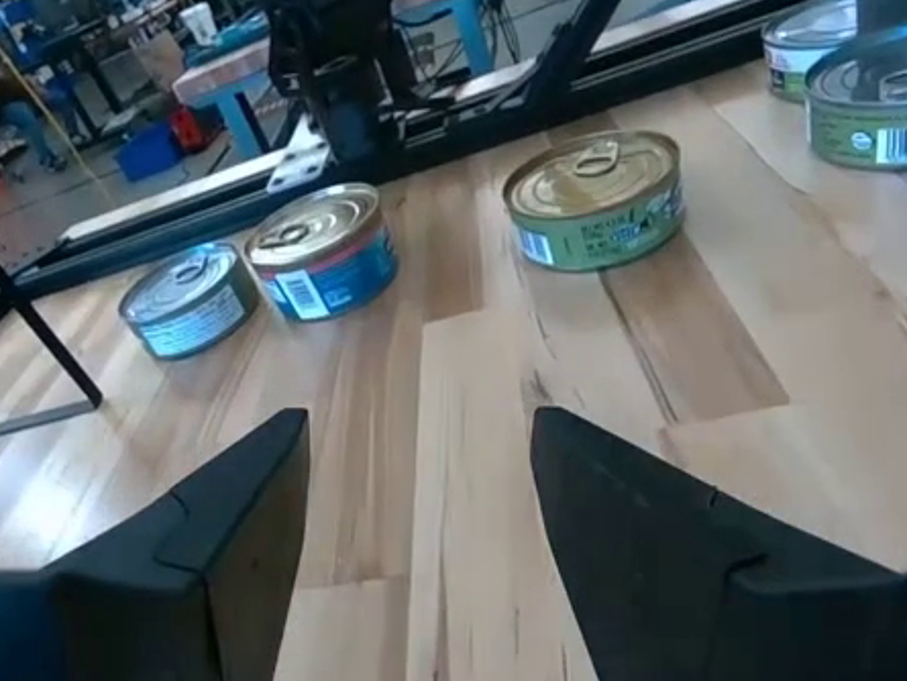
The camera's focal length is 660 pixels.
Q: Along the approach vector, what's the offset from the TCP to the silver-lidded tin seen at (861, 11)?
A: Approx. 13 inches
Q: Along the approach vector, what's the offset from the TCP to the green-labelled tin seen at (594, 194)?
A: Approx. 9 inches
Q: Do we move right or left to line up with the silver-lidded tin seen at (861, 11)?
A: Right
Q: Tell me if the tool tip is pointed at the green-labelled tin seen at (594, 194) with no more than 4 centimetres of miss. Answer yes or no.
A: No
